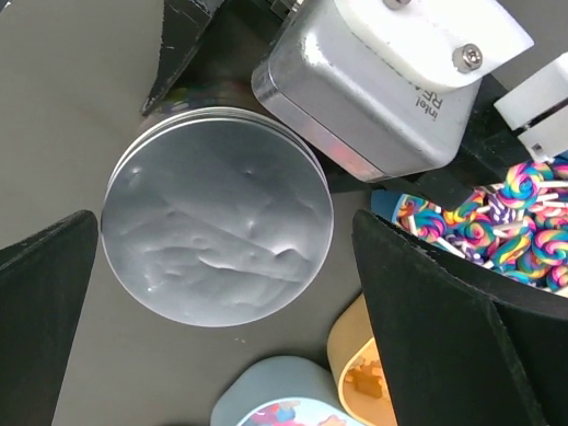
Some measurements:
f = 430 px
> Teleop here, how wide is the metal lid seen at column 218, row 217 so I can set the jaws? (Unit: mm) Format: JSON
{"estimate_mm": 82}
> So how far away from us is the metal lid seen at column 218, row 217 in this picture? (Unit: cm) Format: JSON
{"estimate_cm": 15.3}
